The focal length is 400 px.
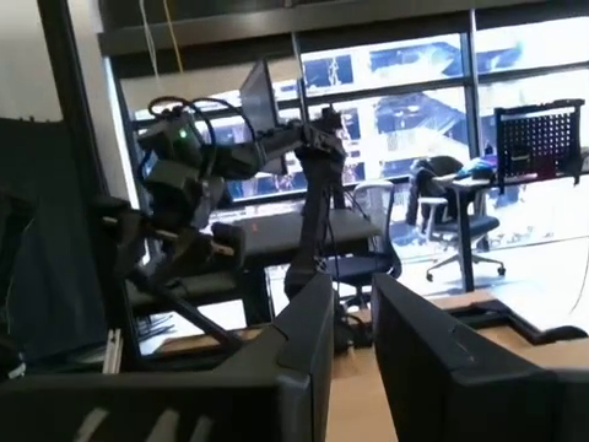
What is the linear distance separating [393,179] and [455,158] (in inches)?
23.63

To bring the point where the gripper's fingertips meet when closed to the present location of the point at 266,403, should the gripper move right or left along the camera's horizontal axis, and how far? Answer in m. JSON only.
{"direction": "left", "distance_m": 0.020}

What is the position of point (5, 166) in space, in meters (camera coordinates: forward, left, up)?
(2.927, 2.049, 0.388)

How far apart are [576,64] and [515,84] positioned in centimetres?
62.9

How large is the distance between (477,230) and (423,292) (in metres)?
0.761

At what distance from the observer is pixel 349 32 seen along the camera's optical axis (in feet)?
11.544

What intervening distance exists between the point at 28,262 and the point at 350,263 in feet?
7.688

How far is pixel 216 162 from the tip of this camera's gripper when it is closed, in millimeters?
471

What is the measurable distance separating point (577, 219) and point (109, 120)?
4264mm

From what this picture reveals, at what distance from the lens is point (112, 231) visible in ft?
1.584

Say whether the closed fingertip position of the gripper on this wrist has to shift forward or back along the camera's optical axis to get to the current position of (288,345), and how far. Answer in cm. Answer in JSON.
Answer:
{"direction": "back", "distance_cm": 4.2}

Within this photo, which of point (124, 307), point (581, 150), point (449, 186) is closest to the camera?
point (124, 307)

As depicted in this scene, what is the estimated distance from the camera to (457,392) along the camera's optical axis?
0.180 ft

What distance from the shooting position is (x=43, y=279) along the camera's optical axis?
119.68 inches

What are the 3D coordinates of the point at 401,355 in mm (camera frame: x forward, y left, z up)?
(78, -21, -27)

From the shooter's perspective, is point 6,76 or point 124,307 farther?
point 6,76

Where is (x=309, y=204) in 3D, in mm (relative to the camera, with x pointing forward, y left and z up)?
(790, -32, 33)

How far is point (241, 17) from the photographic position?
11.155ft

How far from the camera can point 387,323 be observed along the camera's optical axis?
0.087m

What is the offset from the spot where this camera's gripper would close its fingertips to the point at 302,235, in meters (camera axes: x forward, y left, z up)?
(0.673, 0.000, -0.009)

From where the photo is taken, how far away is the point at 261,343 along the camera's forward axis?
0.067 m

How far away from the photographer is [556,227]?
3502 mm

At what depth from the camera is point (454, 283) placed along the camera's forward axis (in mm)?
3352

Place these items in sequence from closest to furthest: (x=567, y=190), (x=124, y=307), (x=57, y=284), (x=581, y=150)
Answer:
(x=124, y=307)
(x=581, y=150)
(x=57, y=284)
(x=567, y=190)

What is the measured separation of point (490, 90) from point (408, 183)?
1.163 metres

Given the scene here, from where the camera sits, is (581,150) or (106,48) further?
(106,48)

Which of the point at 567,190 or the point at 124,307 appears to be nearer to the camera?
the point at 124,307
